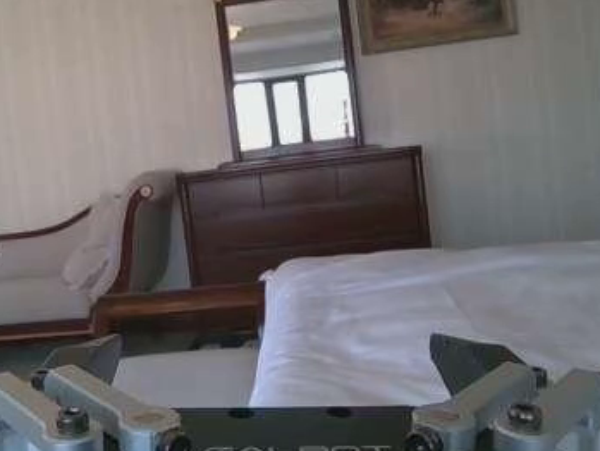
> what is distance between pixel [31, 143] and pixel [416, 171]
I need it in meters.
2.12
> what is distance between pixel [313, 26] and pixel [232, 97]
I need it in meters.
0.56
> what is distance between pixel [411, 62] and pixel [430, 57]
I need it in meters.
0.10
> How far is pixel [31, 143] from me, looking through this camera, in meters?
3.69
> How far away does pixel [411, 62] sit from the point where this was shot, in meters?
3.60
